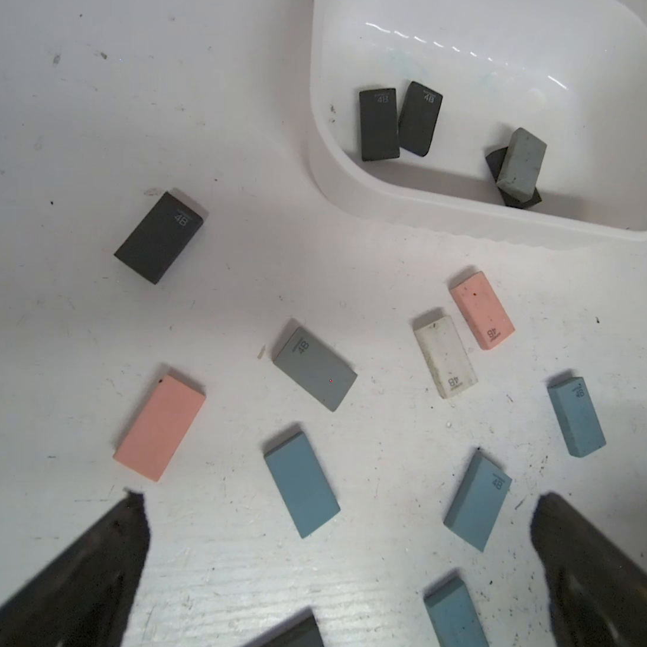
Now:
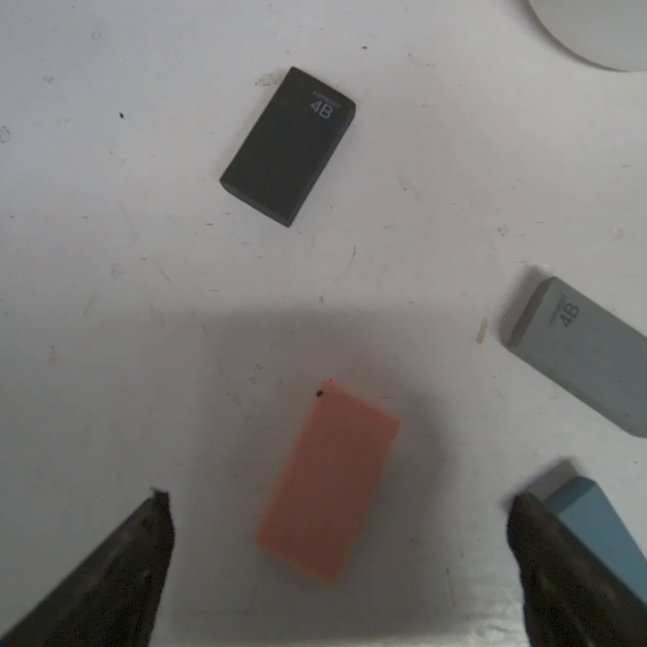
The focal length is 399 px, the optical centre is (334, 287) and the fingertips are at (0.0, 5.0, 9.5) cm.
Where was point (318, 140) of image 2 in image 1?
[177, 237]
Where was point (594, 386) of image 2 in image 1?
[309, 385]
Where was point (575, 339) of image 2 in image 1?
[304, 360]
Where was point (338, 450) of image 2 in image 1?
[167, 412]
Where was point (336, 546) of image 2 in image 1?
[160, 462]
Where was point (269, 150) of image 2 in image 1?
[146, 241]
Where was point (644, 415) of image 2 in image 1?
[333, 400]
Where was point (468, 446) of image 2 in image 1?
[244, 413]
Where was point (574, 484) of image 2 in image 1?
[294, 434]
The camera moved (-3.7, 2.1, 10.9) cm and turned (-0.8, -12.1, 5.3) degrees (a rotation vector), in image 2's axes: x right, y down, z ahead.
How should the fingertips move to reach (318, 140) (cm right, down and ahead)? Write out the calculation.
Match in image 1: (177, 237)
Lens distortion: small
Corrected for the turn = (177, 237) rotated by (0.8, 12.1, -5.3) degrees = (264, 245)
Parallax in y = 245 - 140 = 105 px
Pixels from centre = 245 - 287 = -42 px
Depth = (focal length * move down - pixels from centre * move ahead) / parallax = (399 * 2.1 - (-42) * 10.9) / 105 = (837.9 - (-457.8)) / 105 = 1295.7 / 105 = 12.3 cm
Right of the camera ~ -0.5 cm
Down from the camera ~ -4.3 cm
Offset = (right, down, depth) - fingertips = (-0.5, -4.3, 12.3) - (0.0, 5.0, 9.5) = (-0.5, -9.3, 2.8) cm
If I closed now, would that point be between the fingertips? no
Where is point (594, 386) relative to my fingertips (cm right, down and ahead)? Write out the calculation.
Match in image 1: (309, 385)
Lens distortion: small
Corrected for the turn = (309, 385) rotated by (0.8, 12.1, -5.3) degrees = (403, 378)
Parallax in x = 403 - 594 = -191 px
Pixels from centre = 403 - 334 = 69 px
Depth = (focal length * move right - pixels from centre * move ahead) / parallax = (399 * (-3.7) - 69 * 10.9) / (-191) = (-1476.3 - 752.1) / (-191) = -2228.4 / (-191) = 11.7 cm
Right of the camera ~ 7.6 cm
Down from the camera ~ 2.7 cm
Offset = (right, down, depth) - fingertips = (7.6, 2.7, 11.7) - (0.0, 5.0, 9.5) = (7.6, -2.3, 2.2) cm
If I closed now, would that point be between the fingertips? no
